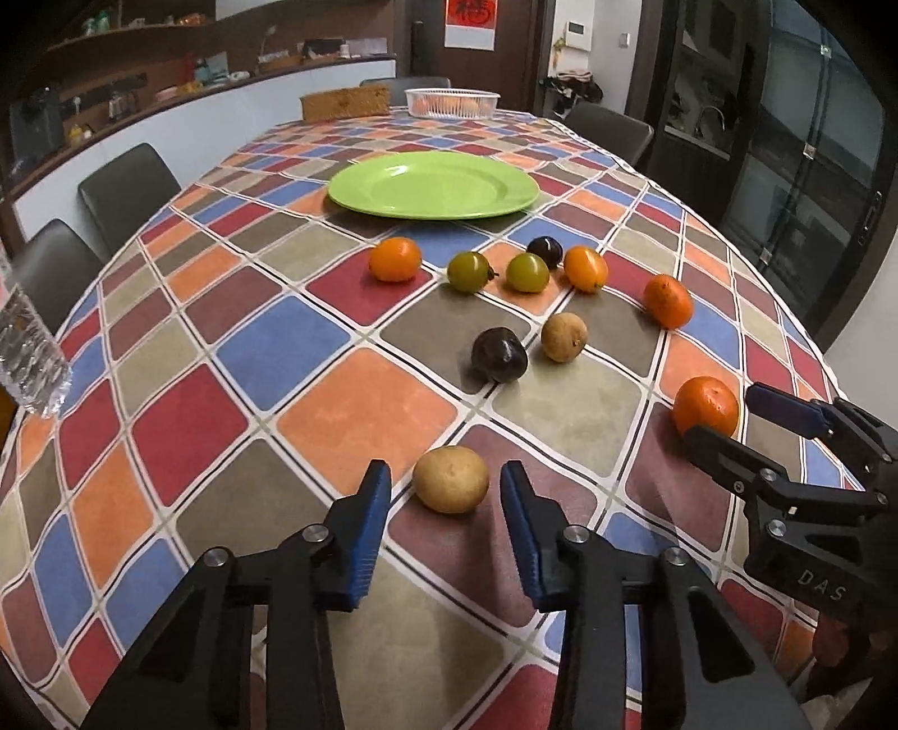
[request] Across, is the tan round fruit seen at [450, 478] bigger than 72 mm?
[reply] no
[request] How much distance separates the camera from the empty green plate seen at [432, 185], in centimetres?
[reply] 33.5
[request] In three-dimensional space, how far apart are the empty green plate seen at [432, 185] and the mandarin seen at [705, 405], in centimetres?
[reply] 33.5
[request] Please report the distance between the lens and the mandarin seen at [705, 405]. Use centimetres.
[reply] 13.4
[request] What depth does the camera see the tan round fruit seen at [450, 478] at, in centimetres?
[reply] 12.0
